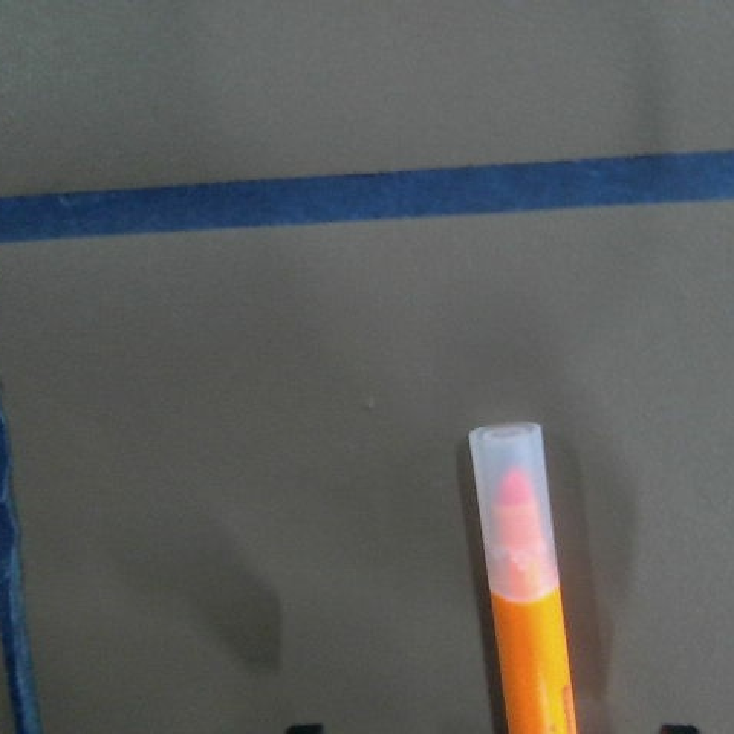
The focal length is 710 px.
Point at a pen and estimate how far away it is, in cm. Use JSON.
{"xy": [508, 451], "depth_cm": 15.7}
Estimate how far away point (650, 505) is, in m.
0.162
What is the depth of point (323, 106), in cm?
15.3
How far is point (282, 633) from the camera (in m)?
0.173
